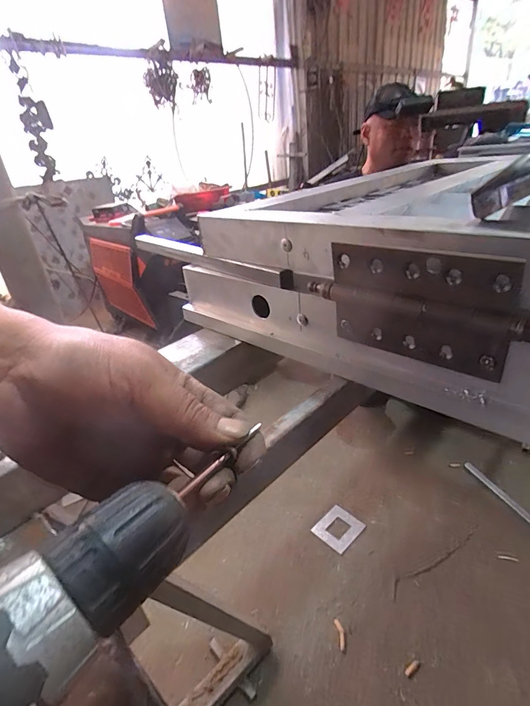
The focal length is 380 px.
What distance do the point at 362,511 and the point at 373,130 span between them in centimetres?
140.4

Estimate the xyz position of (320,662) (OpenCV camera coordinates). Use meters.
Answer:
(0.125, 0.699, 0.866)

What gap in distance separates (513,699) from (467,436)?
2.539 feet

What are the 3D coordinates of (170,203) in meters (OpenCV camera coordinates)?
(-0.612, -0.969, 2.490)

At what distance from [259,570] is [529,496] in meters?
0.91

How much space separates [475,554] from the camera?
3.360 ft

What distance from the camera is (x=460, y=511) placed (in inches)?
45.44

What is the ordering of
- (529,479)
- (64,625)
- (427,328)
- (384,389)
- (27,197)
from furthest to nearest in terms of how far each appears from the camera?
1. (27,197)
2. (529,479)
3. (384,389)
4. (427,328)
5. (64,625)

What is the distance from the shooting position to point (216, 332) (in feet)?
1.73

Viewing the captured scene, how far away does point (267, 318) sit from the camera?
18.22 inches

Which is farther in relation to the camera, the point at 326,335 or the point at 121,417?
the point at 326,335

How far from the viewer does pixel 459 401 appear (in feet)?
1.05

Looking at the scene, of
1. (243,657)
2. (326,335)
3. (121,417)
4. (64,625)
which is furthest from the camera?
(243,657)

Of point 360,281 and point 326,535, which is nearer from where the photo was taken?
point 360,281

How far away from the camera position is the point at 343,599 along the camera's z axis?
98.3 centimetres

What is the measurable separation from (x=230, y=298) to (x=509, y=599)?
0.99 meters

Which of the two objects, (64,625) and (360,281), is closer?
(64,625)

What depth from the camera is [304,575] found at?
103.6 centimetres

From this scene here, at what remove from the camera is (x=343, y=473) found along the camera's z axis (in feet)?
4.35

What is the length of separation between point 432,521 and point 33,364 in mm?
1237

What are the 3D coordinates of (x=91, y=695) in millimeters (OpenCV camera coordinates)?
(-104, 205, 230)

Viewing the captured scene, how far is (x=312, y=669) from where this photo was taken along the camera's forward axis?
0.86 meters

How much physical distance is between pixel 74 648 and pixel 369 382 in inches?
11.98
